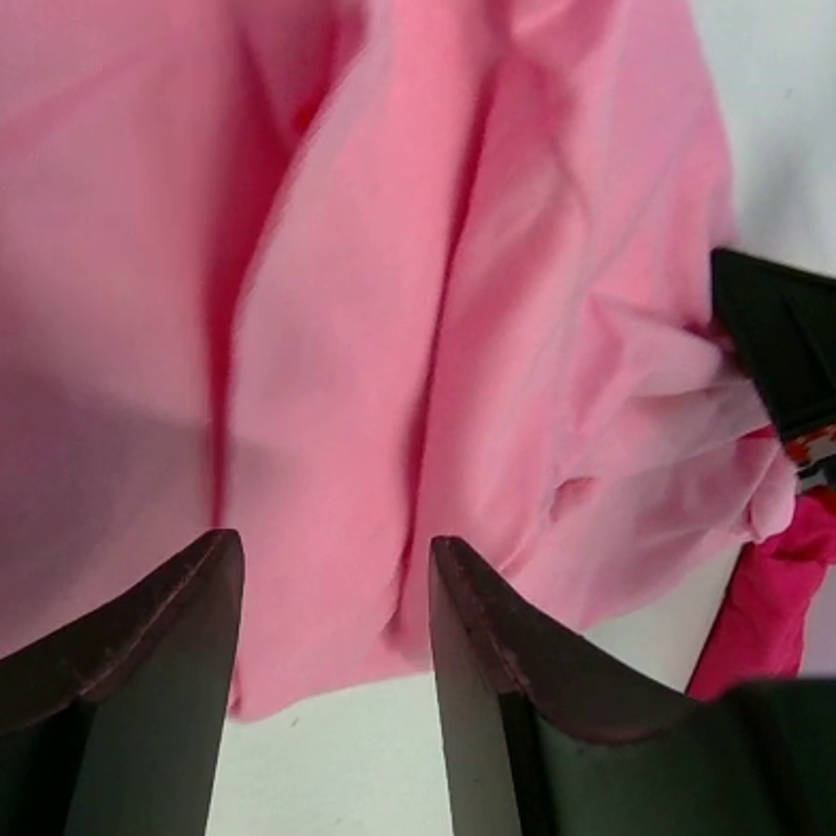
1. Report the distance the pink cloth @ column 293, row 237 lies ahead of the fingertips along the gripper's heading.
0.046m
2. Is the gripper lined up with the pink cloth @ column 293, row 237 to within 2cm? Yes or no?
no
